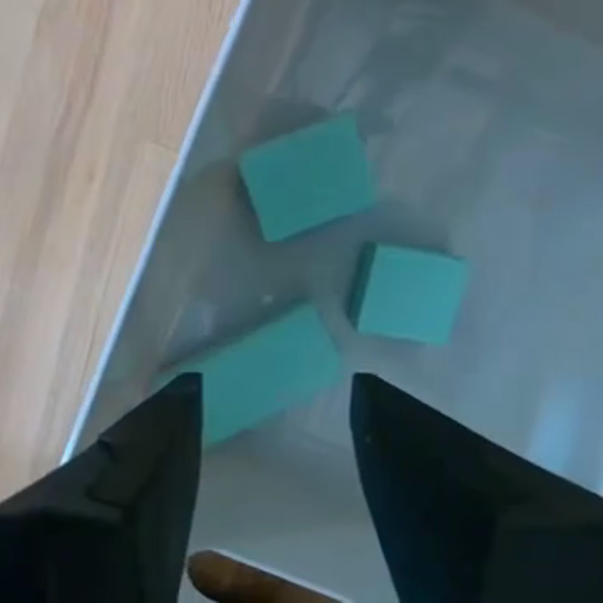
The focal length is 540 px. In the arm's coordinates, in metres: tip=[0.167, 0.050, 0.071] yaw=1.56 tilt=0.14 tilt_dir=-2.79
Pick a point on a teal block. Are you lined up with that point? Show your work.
Teal block: pixel (305, 170)
Spot straight below the gripper: (279, 318)
Offset right in the image ≈ 0.007 m
Offset up in the image ≈ 0.047 m
Image right, in the arm's axes = (cos(yaw), sin(yaw)) = (cos(1.56), sin(1.56)) = (0.011, 1.000)
Image up, in the arm's axes = (-sin(yaw), cos(yaw)) = (-1.000, 0.011)
Move = offset right * image right + offset up * image up = 0.007 * (0.011, 1.000) + 0.047 * (-1.000, 0.011) = (-0.047, 0.008) m
Goal = tip + move = (0.167, 0.050) + (-0.047, 0.008) = (0.120, 0.058) m
Distance to move = sqrt((-0.047)^2 + 0.008^2) = 0.048 m
Lined up (within 0.02 m)? 0.048 >= 0.02, so no
